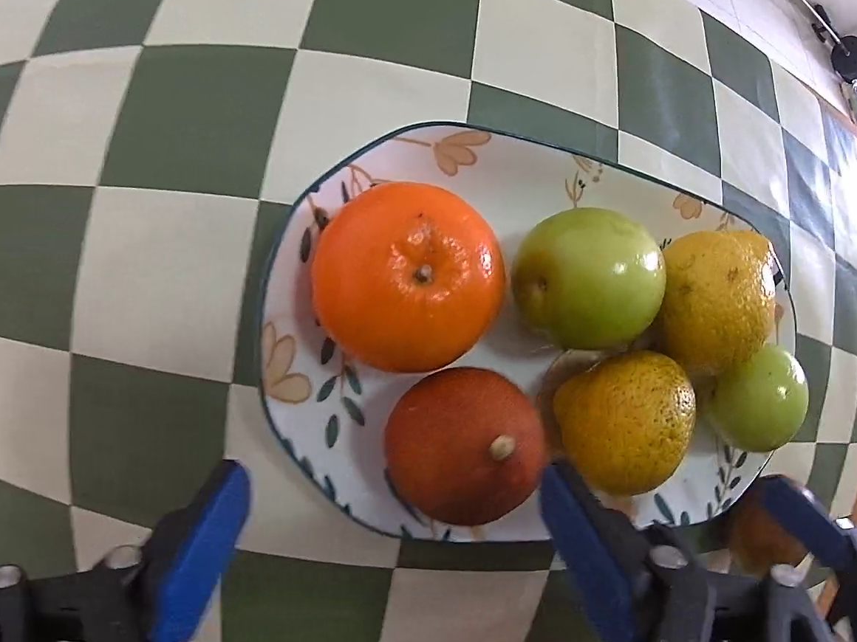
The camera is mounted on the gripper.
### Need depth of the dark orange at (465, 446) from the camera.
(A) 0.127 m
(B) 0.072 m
A

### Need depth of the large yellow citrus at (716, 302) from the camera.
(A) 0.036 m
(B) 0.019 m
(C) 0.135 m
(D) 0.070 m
C

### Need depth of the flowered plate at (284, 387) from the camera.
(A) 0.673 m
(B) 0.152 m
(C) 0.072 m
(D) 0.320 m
B

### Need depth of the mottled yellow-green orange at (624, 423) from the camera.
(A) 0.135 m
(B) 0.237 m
A

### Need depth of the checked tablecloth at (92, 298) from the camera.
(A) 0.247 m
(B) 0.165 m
B

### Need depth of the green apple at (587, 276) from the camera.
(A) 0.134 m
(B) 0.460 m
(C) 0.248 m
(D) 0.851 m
A

